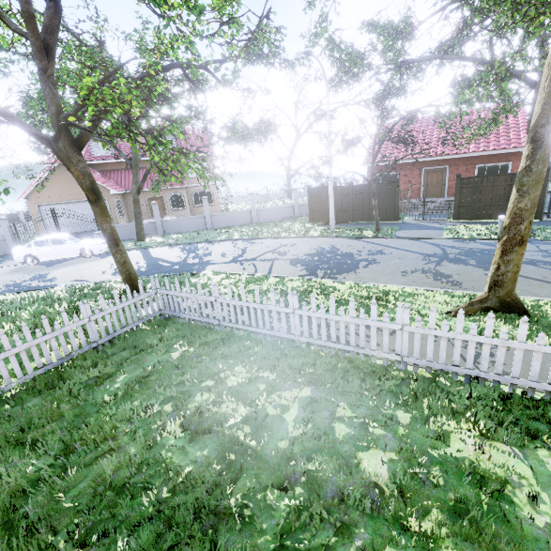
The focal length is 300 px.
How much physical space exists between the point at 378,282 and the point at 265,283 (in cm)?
374

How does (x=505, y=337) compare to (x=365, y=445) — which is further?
(x=505, y=337)

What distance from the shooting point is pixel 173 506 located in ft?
10.4

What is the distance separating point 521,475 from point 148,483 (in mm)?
4044

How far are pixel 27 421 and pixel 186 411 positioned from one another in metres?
2.31

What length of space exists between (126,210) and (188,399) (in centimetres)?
2944

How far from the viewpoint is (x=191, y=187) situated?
32585 mm

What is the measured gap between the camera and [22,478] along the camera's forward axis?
343 cm

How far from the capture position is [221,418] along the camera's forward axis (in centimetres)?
429

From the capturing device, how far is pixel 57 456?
363 cm

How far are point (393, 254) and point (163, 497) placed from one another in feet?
37.3

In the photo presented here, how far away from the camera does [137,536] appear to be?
2916mm

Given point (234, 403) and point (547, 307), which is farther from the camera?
point (547, 307)

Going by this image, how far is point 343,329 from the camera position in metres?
5.41

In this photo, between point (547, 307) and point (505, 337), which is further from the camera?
point (547, 307)

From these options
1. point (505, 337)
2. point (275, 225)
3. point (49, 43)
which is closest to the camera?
point (505, 337)

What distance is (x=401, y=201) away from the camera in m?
22.2

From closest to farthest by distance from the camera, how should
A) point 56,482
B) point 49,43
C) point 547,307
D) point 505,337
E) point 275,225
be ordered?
point 56,482 → point 505,337 → point 547,307 → point 49,43 → point 275,225

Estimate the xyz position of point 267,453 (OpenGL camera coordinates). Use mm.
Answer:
(-88, -2174, -3647)

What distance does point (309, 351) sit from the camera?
5.69m

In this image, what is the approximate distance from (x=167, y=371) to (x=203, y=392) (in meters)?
1.08

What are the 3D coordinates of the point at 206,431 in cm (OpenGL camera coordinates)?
(-93, -212, -409)

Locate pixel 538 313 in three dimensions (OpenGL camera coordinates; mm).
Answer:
(5636, -806, -6261)
